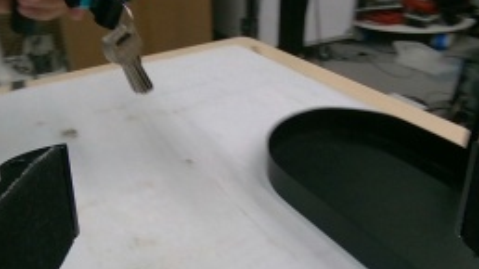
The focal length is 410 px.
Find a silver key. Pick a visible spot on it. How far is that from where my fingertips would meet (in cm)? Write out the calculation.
Where the fingertips would meet: at (254, 165), depth ≈ 11.2 cm
Silver key: at (123, 45), depth ≈ 27.9 cm
Forward = object depth − fingertip depth = 27.9 − 11.2 = 16.7 cm
Right of the fingertips ≈ -7.7 cm
Down from the fingertips ≈ -7.4 cm
Total distance = √(forward² + right² + down²) = √(16.7² + (-7.7)² + (-7.4)²) = 19.8 cm
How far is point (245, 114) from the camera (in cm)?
49.4
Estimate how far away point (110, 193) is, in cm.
36.7
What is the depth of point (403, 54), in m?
2.494
